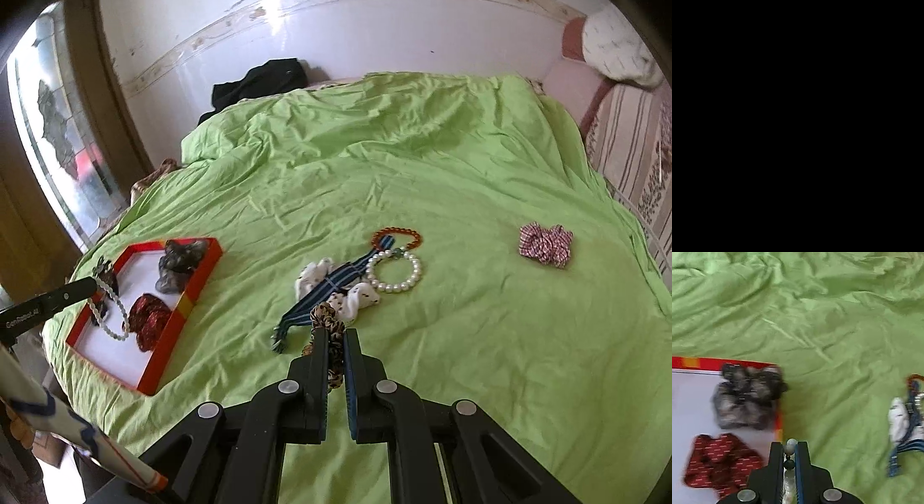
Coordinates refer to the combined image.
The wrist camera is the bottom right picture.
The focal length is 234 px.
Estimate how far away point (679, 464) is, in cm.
24.2
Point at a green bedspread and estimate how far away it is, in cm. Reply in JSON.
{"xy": [829, 306], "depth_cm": 52.2}
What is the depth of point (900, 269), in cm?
52.7
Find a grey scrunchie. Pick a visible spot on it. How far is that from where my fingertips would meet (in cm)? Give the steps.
Where the fingertips would meet: at (789, 449), depth ≈ 13.1 cm
Grey scrunchie: at (746, 397), depth ≈ 27.3 cm
Ahead = object depth − fingertip depth = 27.3 − 13.1 = 14.2 cm
Right of the fingertips ≈ -5.1 cm
Down from the fingertips ≈ -2.4 cm
Distance = √(ahead² + right² + down²) = √(14.2² + (-5.1)² + (-2.4)²) = 15.3 cm
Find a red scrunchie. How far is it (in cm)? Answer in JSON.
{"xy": [719, 465], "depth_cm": 22.7}
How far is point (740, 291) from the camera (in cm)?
52.9
